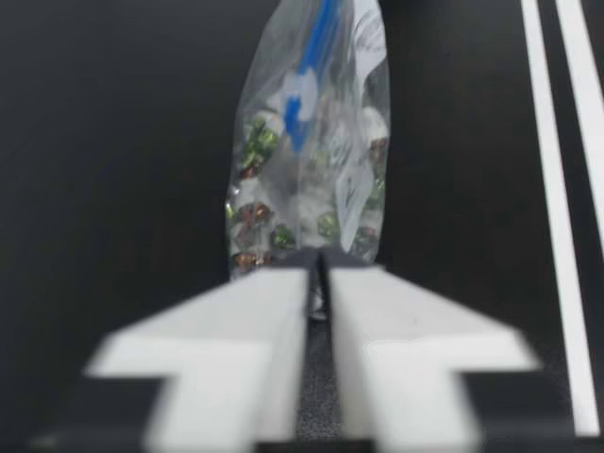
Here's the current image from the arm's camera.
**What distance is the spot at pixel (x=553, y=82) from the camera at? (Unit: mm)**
about 397 mm

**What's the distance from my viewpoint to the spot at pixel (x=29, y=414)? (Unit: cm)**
about 24.1 cm

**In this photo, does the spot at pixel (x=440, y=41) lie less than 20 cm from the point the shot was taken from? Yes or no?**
no

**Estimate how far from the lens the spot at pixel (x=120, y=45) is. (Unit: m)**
about 0.366 m

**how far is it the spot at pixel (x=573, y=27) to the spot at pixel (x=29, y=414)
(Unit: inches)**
about 16.4 in

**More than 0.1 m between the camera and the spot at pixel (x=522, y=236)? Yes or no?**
yes

